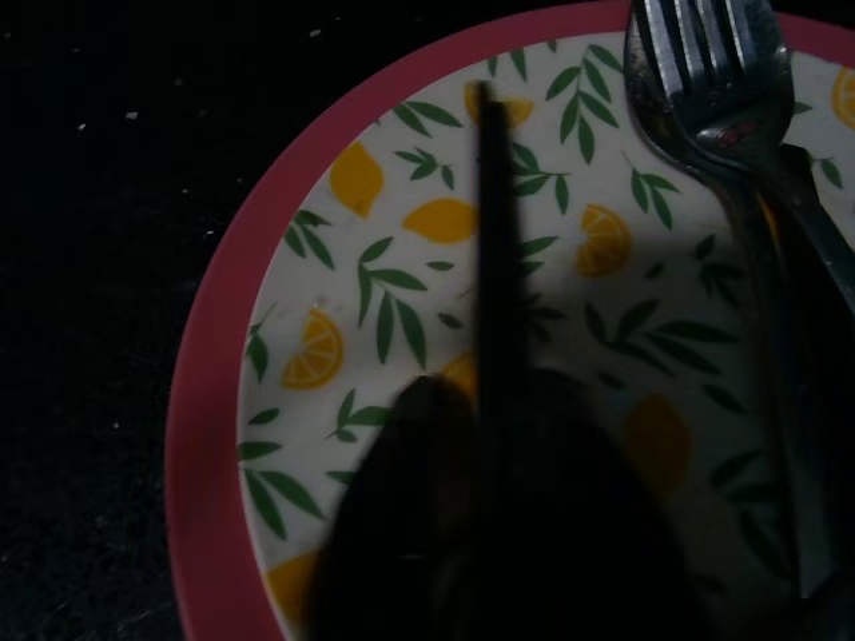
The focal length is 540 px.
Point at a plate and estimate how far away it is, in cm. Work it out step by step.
Location: (639, 307)
Endpoints: (189, 326), (749, 314)
Apparent span = √((749 - 189)² + (326 - 314)²) = 560 px
Actual span ≈ 12.5 cm
Depth = focal length × actual span / apparent span = 540 × 12.5 / 560 = 12.1 cm
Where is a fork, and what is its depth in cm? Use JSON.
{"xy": [719, 52], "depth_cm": 13.8}
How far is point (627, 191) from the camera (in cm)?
13.8
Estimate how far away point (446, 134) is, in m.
0.143
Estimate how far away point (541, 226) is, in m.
0.135
